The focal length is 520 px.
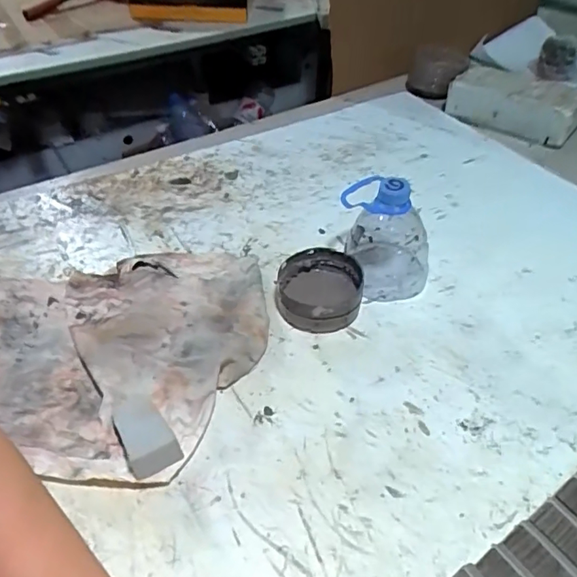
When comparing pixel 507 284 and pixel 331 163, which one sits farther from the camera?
pixel 331 163

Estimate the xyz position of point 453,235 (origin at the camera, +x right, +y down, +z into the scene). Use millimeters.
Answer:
(216, -69, 687)

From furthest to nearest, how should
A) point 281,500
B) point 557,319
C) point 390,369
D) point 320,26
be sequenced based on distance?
point 320,26
point 557,319
point 390,369
point 281,500

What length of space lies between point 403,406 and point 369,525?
0.119 m

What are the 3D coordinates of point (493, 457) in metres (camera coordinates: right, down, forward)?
(0.178, 0.147, 0.455)

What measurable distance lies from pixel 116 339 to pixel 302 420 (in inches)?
8.09

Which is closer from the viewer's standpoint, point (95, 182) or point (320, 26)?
point (95, 182)

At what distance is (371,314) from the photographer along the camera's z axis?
579 mm

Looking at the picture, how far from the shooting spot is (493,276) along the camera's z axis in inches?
24.71

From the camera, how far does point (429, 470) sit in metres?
0.444

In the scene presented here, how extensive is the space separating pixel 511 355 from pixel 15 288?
52.3cm

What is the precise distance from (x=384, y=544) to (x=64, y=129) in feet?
5.455

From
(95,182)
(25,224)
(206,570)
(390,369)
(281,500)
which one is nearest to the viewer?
(206,570)

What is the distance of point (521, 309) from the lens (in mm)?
591

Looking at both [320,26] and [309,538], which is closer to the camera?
[309,538]

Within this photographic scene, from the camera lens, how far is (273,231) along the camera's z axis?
0.699 meters

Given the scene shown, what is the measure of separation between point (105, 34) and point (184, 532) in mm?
1459

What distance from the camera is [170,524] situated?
16.07 inches

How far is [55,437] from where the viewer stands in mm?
457

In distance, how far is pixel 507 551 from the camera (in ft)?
0.973

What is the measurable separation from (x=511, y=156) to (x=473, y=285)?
13.08 inches

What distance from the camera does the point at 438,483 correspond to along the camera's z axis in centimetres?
43.6

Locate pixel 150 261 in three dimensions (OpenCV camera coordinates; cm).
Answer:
(-16.0, -3.2, 60.9)
